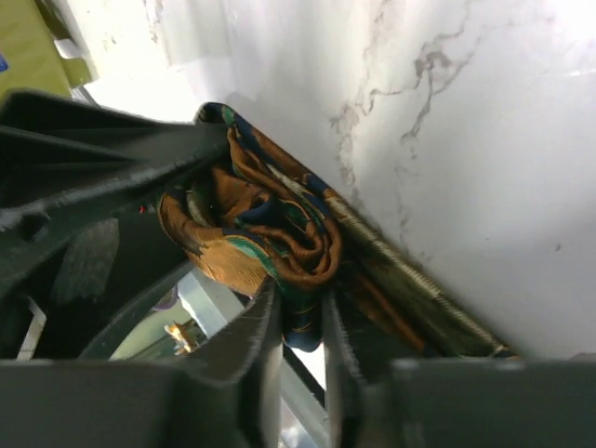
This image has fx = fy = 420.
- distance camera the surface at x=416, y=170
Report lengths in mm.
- 97 mm.
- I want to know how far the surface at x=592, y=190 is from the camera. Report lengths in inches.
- Depth: 2.5 in.
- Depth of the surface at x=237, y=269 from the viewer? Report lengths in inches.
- 5.7 in from the camera.
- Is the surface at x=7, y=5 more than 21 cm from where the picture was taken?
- Yes.
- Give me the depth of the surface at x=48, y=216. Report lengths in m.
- That's 0.124 m.
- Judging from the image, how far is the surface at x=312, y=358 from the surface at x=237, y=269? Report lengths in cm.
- They're about 14.5 cm apart.
